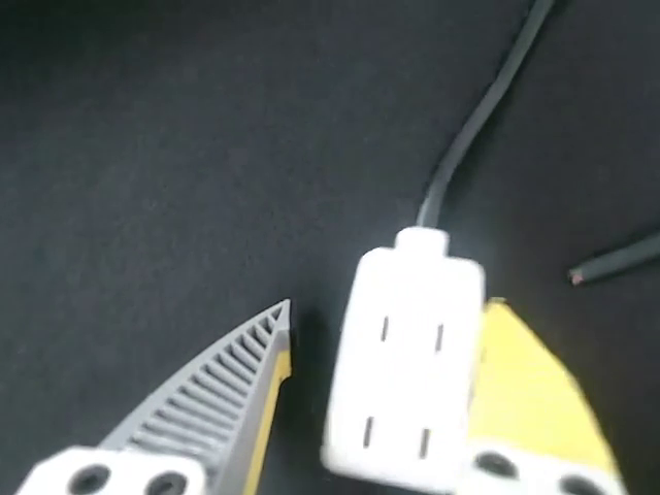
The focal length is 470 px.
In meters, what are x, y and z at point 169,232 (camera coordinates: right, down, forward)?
(-0.047, -0.003, 0.148)

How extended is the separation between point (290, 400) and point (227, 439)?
0.055 m

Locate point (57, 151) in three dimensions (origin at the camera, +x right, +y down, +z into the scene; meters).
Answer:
(-0.087, -0.030, 0.156)

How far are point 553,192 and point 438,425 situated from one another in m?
0.082

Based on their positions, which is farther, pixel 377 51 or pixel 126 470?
pixel 377 51

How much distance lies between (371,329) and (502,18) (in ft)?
0.372

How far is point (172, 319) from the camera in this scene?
0.472 ft

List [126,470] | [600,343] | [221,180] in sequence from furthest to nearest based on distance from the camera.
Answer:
[221,180]
[600,343]
[126,470]

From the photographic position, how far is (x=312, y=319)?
140 millimetres

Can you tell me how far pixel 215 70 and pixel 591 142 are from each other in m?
0.119

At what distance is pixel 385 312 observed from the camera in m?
0.099

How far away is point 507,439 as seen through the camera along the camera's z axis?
0.082m

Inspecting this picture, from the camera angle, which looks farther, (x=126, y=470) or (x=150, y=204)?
(x=150, y=204)

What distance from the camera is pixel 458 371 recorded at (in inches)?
3.58

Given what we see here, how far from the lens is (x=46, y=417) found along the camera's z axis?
0.142 metres

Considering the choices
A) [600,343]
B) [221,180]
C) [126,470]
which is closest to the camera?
[126,470]

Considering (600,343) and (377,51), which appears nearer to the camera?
(600,343)

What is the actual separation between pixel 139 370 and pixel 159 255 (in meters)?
0.035

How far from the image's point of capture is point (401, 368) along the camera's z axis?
9.5 cm

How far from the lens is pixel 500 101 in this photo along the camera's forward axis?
0.470 feet

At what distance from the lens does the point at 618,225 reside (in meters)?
0.133

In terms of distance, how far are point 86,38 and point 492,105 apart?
0.137 metres

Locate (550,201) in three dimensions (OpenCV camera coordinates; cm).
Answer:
(6.7, -1.2, 13.6)
